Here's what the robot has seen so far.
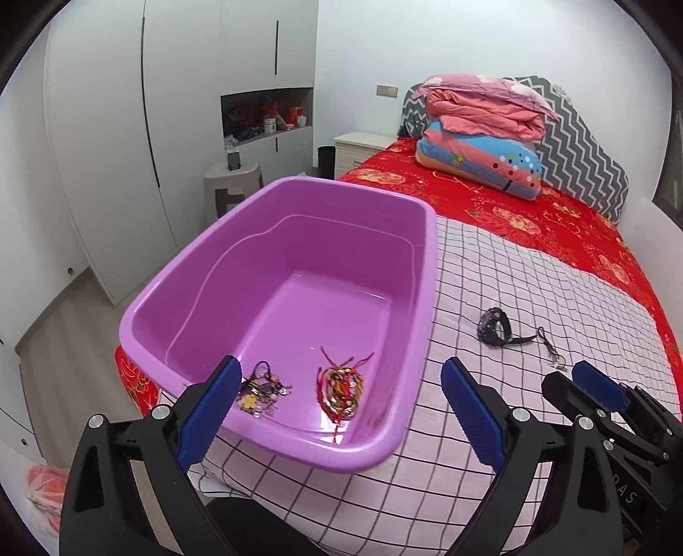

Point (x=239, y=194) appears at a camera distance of 53.5 inches.
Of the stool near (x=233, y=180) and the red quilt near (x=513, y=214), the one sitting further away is the stool.
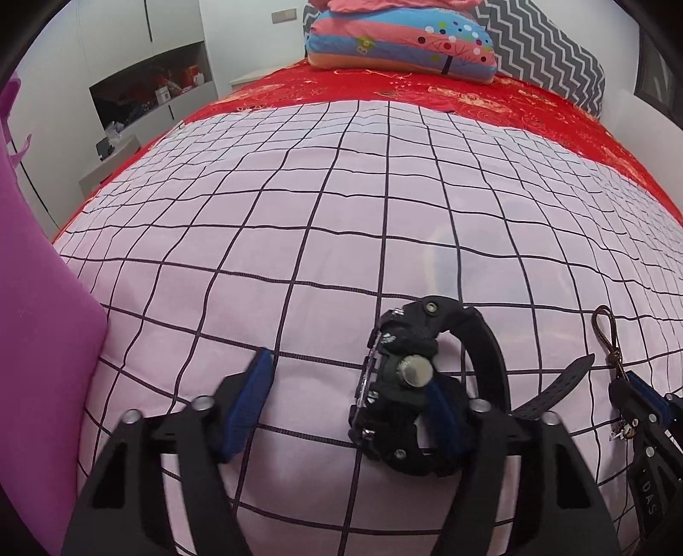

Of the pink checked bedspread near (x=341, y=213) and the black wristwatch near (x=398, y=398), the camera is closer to the black wristwatch.
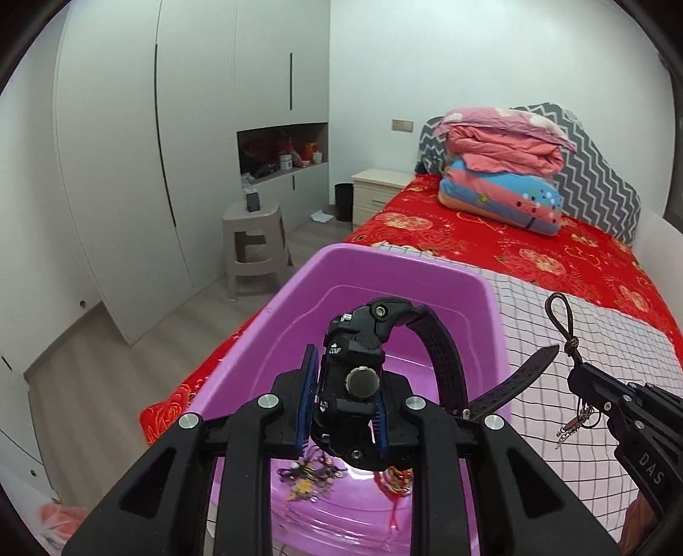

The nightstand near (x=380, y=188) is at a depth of 68.2 inches.
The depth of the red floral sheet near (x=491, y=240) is 35.1 inches.
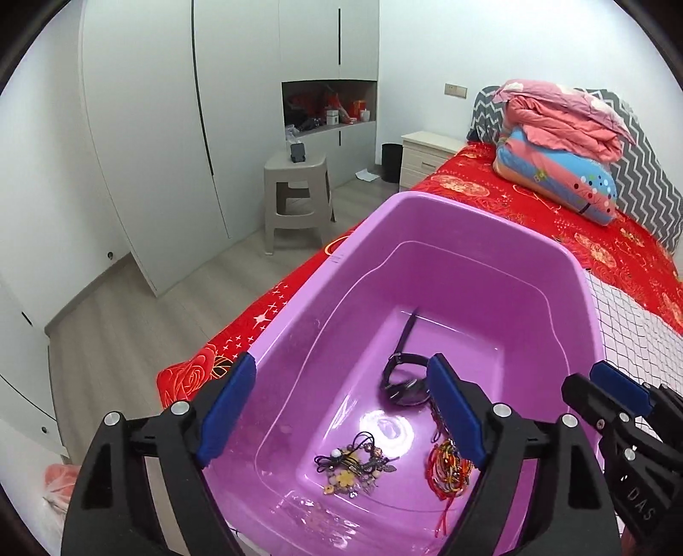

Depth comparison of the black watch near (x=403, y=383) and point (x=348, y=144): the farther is point (x=348, y=144).
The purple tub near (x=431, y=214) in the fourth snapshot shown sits 12.0 inches from the camera.
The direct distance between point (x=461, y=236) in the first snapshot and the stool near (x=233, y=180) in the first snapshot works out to 41.4 inches.
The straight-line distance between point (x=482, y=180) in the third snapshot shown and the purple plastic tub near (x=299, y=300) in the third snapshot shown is 40.6 inches.
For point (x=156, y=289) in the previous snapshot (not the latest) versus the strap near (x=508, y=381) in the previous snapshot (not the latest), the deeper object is point (x=156, y=289) in the previous snapshot (not the latest).
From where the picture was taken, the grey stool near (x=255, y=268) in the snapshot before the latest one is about 52.5 inches away.
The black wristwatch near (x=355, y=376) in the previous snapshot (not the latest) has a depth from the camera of 3.0 inches.
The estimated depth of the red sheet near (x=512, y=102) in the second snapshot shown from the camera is 19.9 inches.
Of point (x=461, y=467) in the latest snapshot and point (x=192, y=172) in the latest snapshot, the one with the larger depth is point (x=192, y=172) in the latest snapshot.
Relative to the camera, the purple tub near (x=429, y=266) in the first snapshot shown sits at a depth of 9.9 inches.
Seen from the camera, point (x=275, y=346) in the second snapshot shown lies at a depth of 4.7 inches.
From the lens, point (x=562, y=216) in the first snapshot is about 37.9 inches away.
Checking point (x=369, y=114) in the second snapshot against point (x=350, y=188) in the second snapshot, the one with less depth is point (x=350, y=188) in the second snapshot.
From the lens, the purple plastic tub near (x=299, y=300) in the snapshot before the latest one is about 12.7 inches away.
